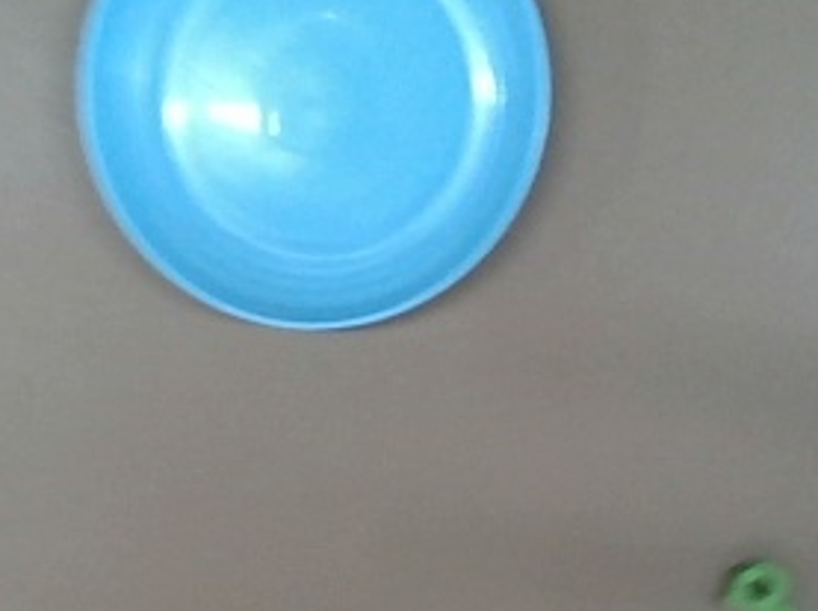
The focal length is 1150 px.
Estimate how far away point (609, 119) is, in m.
0.51
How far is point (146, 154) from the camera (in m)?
0.51
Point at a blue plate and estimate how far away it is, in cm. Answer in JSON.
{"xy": [314, 60], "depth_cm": 50.4}
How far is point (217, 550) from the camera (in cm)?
55.5
